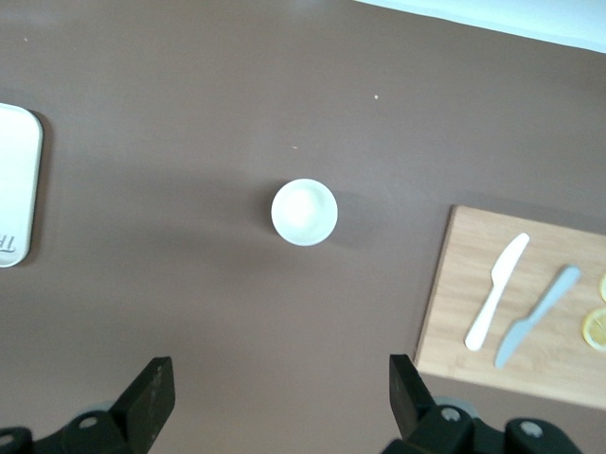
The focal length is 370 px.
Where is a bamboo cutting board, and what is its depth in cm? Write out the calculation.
Position in the image: (554, 364)
Edges: (509, 389), (543, 223)
Span in the image = sqrt((543 - 509)^2 + (389 - 223)^2) = 169 px
Actual span: about 23.8 cm
Depth = focal length * actual span / span in the image = 370 * 23.8 / 169 = 52.1 cm
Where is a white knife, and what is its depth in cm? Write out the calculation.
Position in the image: (504, 267)
Edges: (468, 348), (519, 234)
Span in the image = sqrt((519 - 468)^2 + (348 - 234)^2) = 125 px
Actual span: about 17.2 cm
Depth = focal length * actual span / span in the image = 370 * 17.2 / 125 = 50.9 cm
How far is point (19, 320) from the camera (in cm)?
52.2
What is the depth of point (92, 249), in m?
0.510
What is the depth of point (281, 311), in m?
0.517
